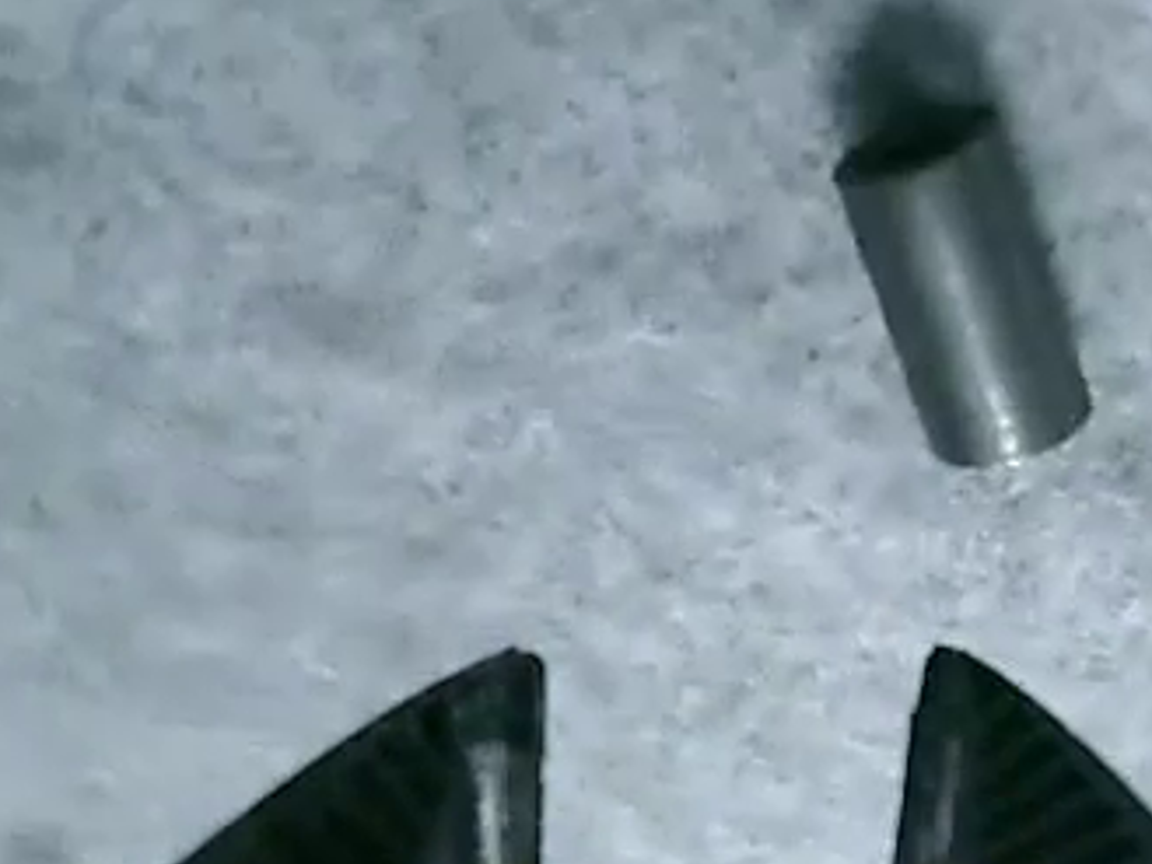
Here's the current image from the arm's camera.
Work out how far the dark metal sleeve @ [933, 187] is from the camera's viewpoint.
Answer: Roughly 5.9 inches.
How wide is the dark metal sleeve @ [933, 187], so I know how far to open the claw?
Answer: Best guess: 0.7 inches.
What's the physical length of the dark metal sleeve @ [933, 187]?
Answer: Roughly 1.5 inches at its longest.
